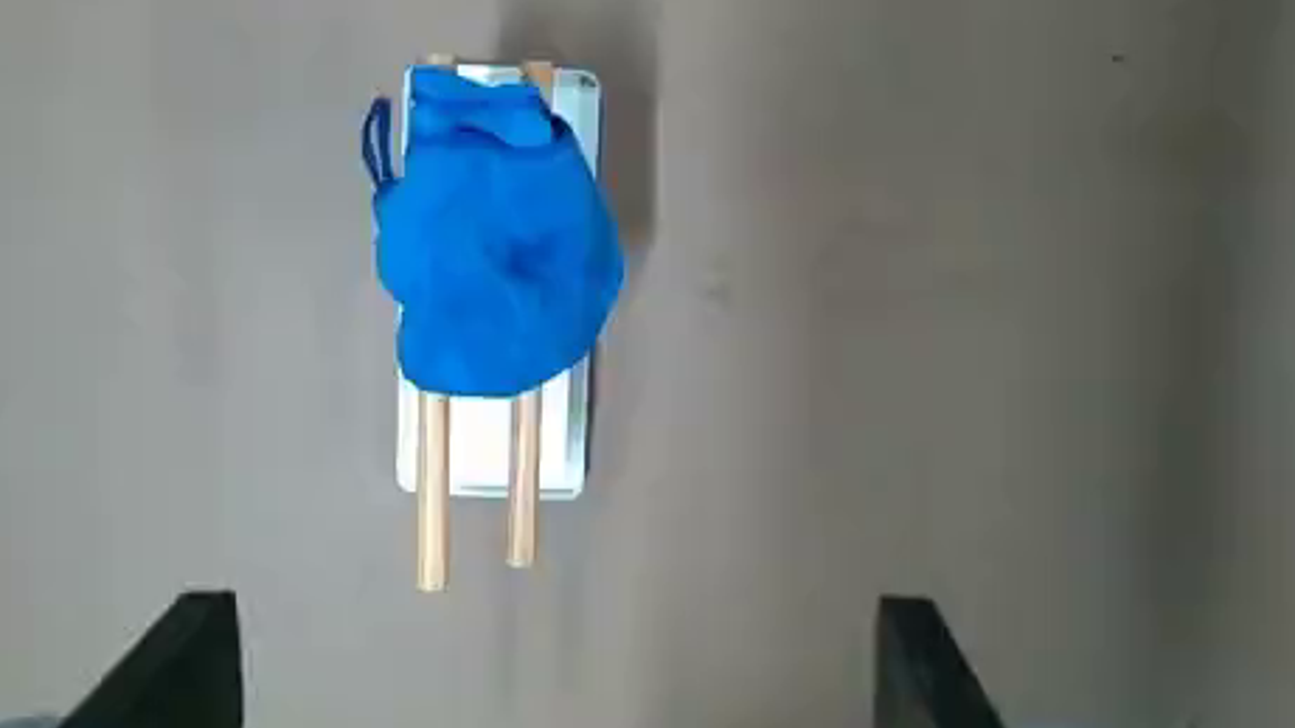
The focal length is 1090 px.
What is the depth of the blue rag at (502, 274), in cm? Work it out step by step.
Physical span: about 13.6 cm
Edge pixels: (455, 74), (529, 388)
Span in pixels = sqrt((529 - 455)^2 + (388 - 74)^2) = 323 px
Distance = focal length * physical span / span in pixels = 1090 * 13.6 / 323 = 45.9 cm
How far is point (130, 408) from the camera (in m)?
0.619
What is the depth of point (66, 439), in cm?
62.1
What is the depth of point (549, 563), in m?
0.634
